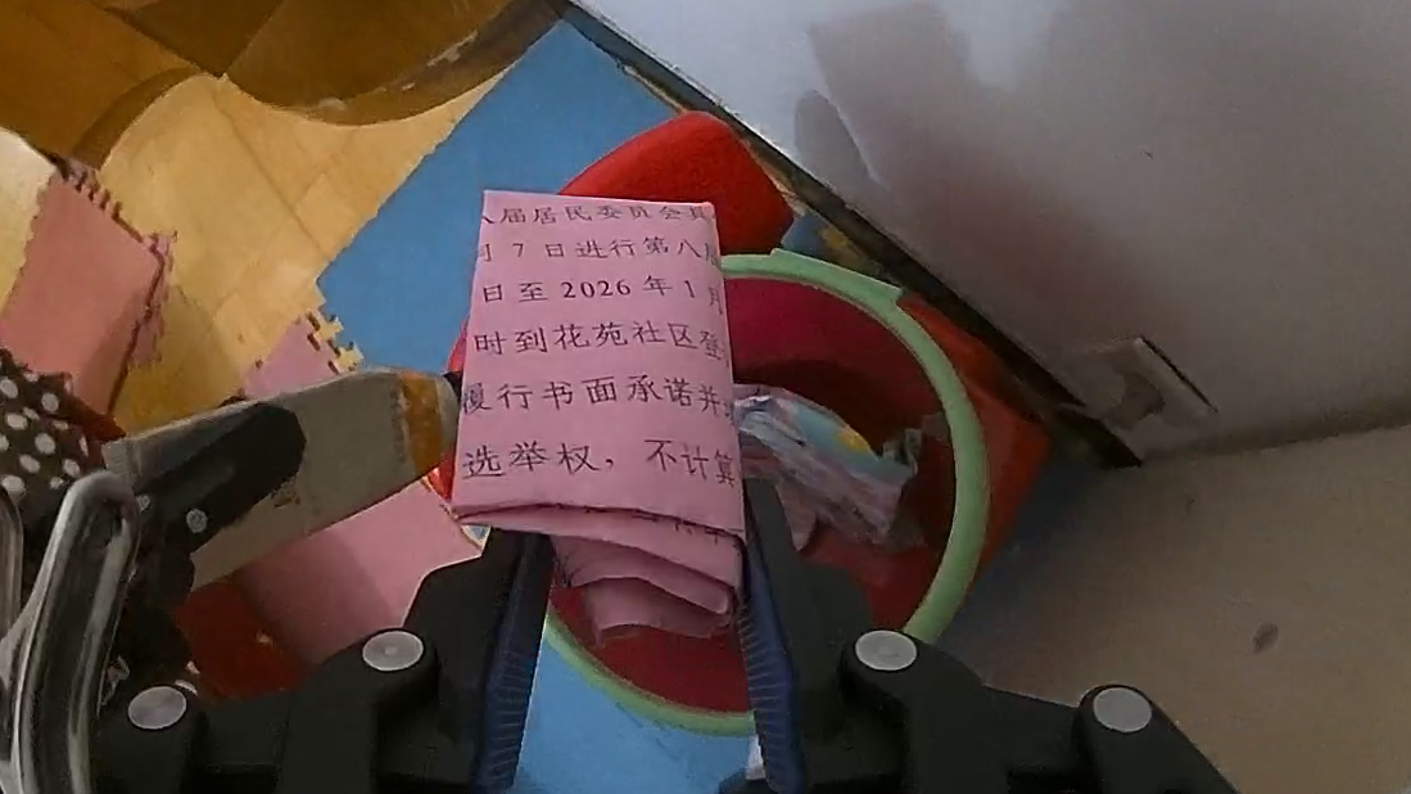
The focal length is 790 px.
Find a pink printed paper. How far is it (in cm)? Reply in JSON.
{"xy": [597, 431], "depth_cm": 10.9}
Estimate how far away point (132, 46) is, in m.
1.18
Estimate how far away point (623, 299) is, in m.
0.12
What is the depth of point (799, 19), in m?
0.48
